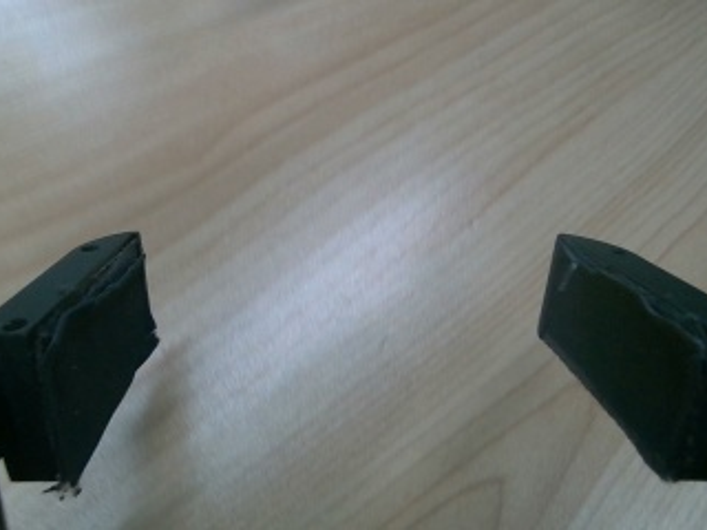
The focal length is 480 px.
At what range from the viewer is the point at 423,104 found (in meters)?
0.177

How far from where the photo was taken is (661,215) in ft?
0.554

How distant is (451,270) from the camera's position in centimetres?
14.4

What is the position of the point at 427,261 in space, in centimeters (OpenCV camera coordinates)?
(2.2, -0.1, 14.4)

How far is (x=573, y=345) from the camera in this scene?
9.4 cm

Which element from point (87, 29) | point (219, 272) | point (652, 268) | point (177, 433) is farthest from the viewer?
point (87, 29)

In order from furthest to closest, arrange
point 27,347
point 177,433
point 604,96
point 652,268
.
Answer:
point 604,96 → point 177,433 → point 652,268 → point 27,347

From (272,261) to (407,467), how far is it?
0.064 meters

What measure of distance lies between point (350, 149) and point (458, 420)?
91 millimetres

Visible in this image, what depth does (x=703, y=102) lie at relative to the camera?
0.203 metres

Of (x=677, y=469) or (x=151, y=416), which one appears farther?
(x=151, y=416)

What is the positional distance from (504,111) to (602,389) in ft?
0.405

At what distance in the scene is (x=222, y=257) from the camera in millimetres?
133

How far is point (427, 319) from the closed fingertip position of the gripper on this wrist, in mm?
33

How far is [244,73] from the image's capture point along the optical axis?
0.170m

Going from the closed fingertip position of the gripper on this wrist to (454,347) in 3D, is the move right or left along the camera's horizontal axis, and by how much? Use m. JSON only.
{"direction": "right", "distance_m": 0.026}

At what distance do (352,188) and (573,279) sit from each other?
0.078m

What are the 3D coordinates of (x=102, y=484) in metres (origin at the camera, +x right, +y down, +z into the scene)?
(-0.056, 0.049, 0.102)

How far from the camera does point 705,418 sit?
2.76 inches

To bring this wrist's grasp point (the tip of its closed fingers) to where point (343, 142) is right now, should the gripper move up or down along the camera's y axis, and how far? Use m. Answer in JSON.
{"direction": "up", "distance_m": 0.043}

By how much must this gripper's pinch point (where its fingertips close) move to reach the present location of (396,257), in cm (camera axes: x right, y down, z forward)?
(1.1, -0.4, 3.1)

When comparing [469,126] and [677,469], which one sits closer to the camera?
[677,469]

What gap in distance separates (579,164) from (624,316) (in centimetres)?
10.9

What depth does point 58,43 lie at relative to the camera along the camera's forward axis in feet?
0.534

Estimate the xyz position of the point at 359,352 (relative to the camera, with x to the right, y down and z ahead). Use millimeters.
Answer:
(1, 23, 127)

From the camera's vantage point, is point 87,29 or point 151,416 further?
point 87,29

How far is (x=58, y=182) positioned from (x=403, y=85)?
12.2 cm
